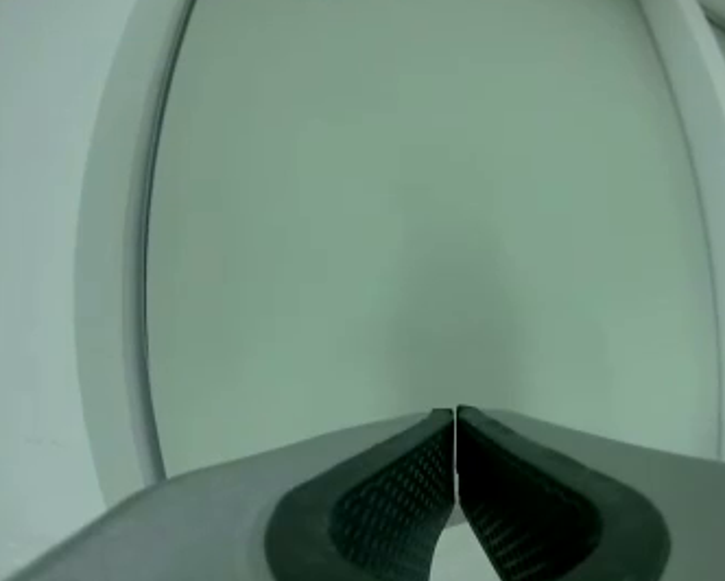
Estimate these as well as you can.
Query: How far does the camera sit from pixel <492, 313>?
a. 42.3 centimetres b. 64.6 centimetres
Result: b
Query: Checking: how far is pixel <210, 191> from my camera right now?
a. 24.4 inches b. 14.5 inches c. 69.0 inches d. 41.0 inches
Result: a
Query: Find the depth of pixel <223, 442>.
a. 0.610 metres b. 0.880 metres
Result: a
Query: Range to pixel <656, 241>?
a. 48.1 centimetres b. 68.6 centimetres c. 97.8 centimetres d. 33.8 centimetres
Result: b
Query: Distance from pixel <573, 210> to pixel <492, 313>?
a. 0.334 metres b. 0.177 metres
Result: a
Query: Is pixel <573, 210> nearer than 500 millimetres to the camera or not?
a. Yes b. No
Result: b
